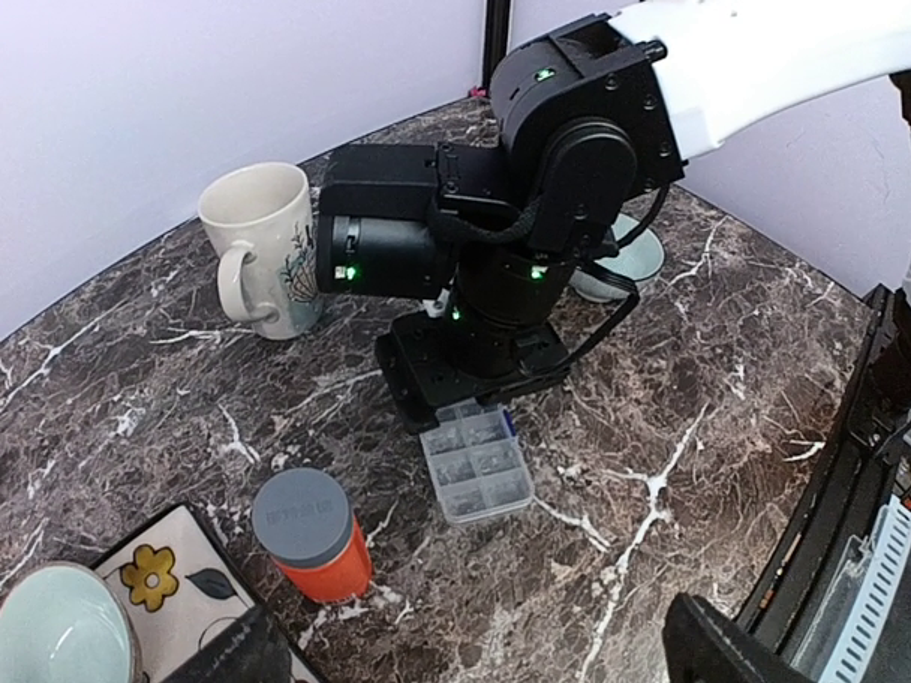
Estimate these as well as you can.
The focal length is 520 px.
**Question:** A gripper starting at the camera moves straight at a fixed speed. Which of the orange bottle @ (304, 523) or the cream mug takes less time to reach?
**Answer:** the orange bottle

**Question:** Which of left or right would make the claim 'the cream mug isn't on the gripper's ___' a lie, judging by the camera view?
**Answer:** left

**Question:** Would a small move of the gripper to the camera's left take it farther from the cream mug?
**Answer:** no

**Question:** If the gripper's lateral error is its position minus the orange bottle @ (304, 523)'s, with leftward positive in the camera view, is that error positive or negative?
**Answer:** negative

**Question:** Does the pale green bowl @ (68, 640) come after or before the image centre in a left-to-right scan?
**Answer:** before

